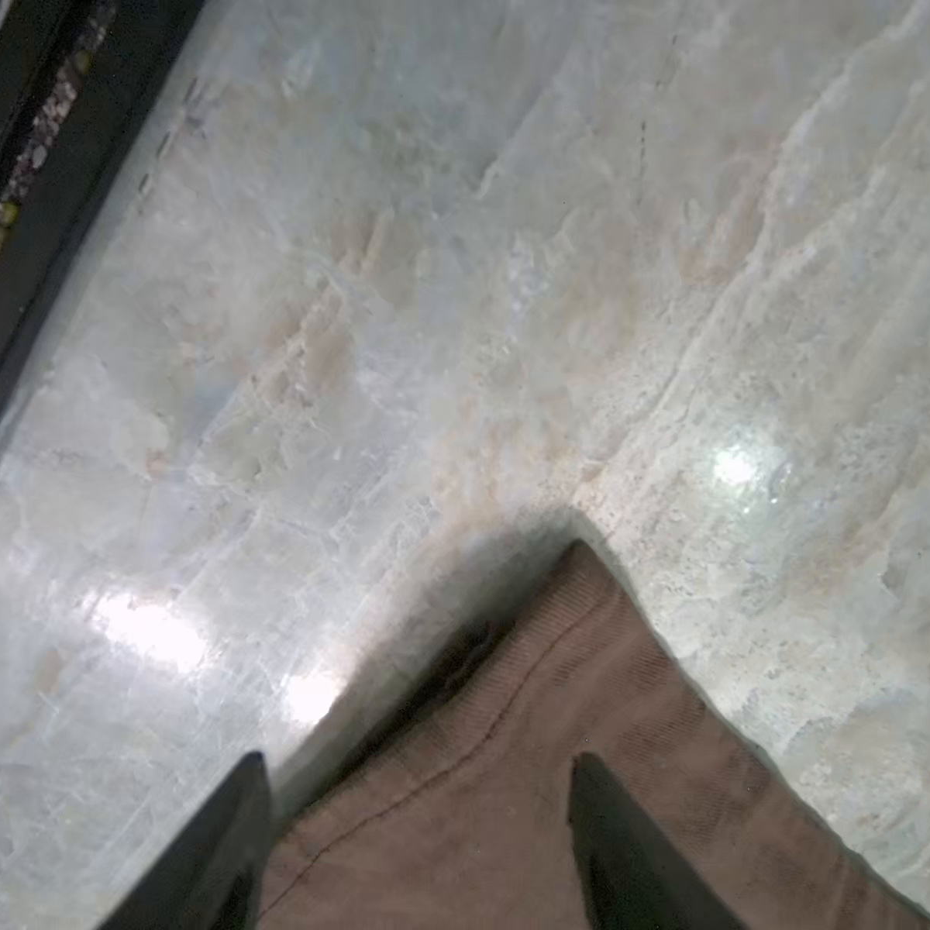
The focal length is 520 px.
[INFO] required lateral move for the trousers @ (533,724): right
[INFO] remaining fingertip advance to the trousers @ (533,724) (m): 0.051
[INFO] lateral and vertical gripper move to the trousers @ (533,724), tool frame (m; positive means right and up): [0.037, -0.048]
